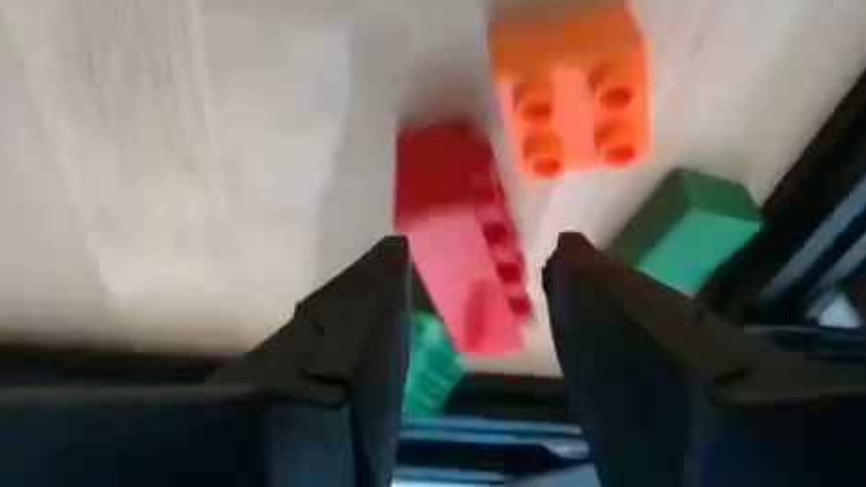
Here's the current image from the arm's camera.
Looking at the orange block @ 567,57, how wide is it in cm? Round it.
approx. 3 centimetres
I want to know how far the red block @ 454,221 is from the camera. Report lengths in cm. Round it.
approx. 14 centimetres
Which sits further from the lens, the short green block @ 696,221 or the orange block @ 567,57?
the short green block
